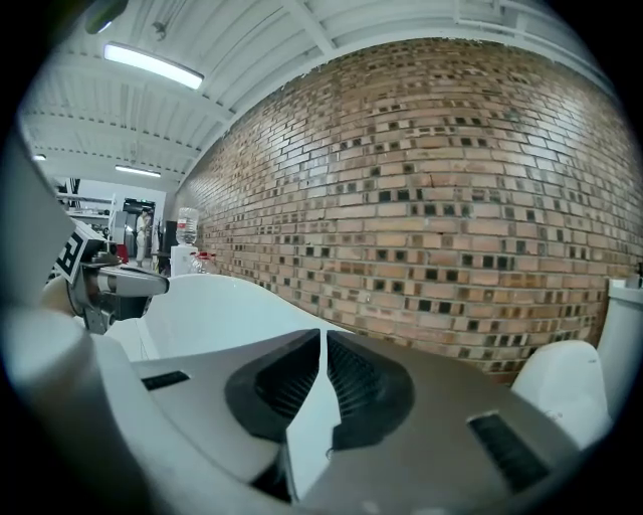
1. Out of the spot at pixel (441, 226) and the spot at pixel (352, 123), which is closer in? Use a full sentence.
Of the spot at pixel (441, 226) and the spot at pixel (352, 123), the camera is closer to the spot at pixel (441, 226).
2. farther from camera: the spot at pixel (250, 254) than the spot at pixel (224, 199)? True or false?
false
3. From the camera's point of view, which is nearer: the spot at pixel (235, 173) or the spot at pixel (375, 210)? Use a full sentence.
Of the spot at pixel (235, 173) and the spot at pixel (375, 210), the shallower in depth is the spot at pixel (375, 210).
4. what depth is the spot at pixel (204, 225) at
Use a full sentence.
The distance between the lens and the spot at pixel (204, 225) is 157.1 cm.
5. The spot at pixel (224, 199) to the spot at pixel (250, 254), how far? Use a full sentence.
The distance separating the spot at pixel (224, 199) and the spot at pixel (250, 254) is roughly 75.0 cm.
